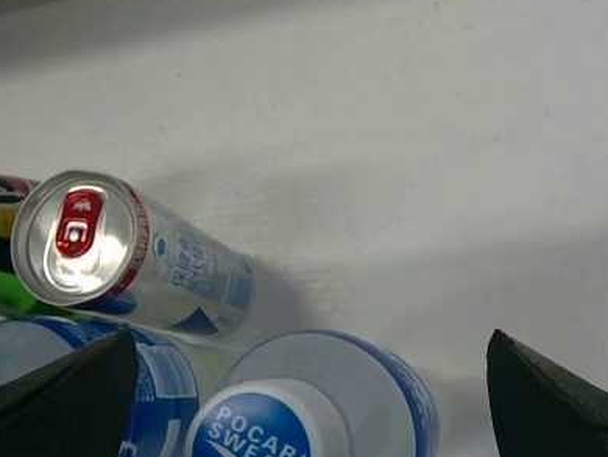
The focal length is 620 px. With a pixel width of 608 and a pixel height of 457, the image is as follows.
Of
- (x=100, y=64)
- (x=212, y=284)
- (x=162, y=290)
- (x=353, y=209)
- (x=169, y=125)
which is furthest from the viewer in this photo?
(x=100, y=64)

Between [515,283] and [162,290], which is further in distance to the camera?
[515,283]

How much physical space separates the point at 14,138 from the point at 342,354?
332 millimetres

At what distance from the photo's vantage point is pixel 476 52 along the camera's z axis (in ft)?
1.135

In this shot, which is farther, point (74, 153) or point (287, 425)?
point (74, 153)

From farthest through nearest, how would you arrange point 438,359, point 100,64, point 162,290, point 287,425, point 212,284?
point 100,64 → point 438,359 → point 212,284 → point 162,290 → point 287,425

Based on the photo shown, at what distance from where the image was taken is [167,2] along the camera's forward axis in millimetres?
407

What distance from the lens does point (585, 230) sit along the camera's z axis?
306 millimetres

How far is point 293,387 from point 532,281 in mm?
219

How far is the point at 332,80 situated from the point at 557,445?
293mm

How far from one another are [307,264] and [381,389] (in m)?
0.188

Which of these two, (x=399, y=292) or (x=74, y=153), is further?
(x=74, y=153)

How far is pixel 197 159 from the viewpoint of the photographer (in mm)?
372

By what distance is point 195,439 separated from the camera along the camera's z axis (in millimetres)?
120

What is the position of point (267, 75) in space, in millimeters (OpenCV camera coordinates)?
(-22, -91, 375)

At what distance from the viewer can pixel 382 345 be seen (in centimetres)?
31.7

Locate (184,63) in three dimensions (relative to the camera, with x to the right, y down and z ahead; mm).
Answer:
(-74, -102, 392)

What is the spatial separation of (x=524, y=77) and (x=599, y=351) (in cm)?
15.2

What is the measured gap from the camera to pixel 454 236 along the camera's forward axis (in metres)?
0.322

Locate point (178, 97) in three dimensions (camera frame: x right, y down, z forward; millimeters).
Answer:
(-77, -80, 386)

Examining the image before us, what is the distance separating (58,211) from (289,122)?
167mm

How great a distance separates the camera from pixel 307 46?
373mm

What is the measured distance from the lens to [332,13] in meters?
0.375
